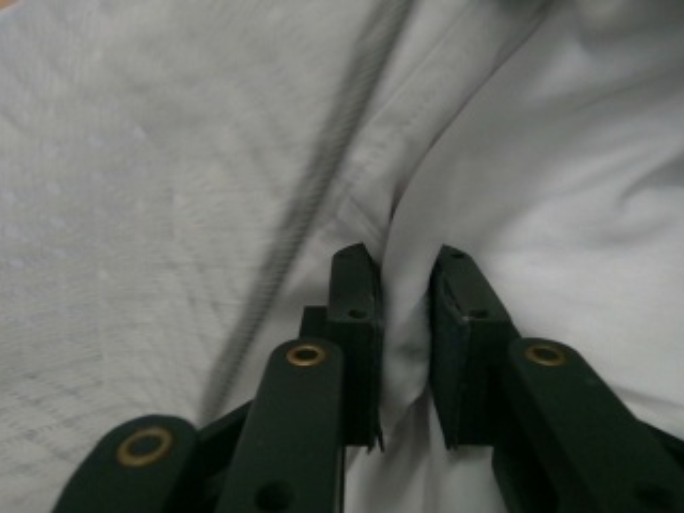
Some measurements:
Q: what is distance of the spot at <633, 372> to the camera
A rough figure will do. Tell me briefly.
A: Roughly 4 inches from the viewpoint.
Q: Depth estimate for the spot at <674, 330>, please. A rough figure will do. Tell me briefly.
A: Roughly 4 inches.
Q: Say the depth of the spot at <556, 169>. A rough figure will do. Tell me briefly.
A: Approximately 4 inches.
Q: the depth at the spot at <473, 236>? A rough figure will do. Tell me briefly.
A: Around 4 inches.
